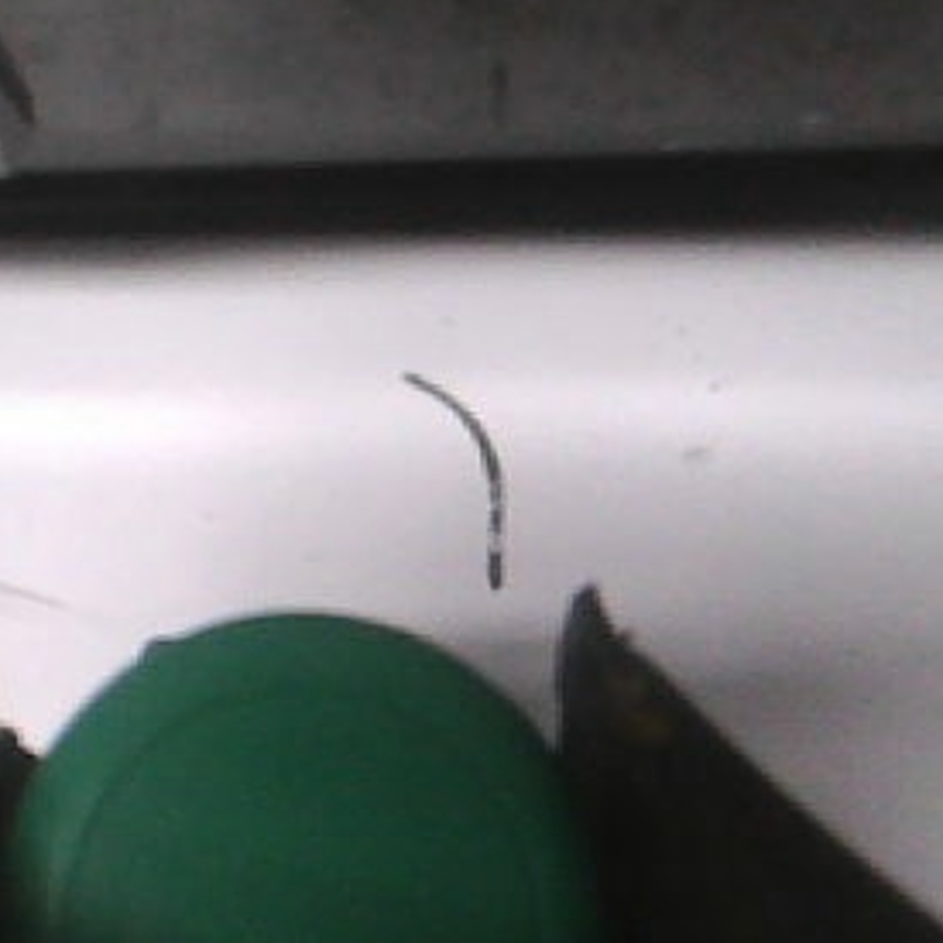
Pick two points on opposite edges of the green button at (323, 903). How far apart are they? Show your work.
True span ≈ 2.9 cm
Edge pixels: (8, 903), (591, 903)
Span in the image = 591 - 8 = 583 px
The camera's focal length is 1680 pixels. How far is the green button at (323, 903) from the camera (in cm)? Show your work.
Depth = focal length · true span / span in the image = 1680 · 2.9 / 583 = 8.4 cm
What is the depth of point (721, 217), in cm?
20.5
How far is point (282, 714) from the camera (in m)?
0.09
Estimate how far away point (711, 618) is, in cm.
19.4
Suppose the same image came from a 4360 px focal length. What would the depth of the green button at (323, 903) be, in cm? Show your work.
Depth = focal length · true span / span in the image = 4360 · 2.9 / 583 = 21.7 cm
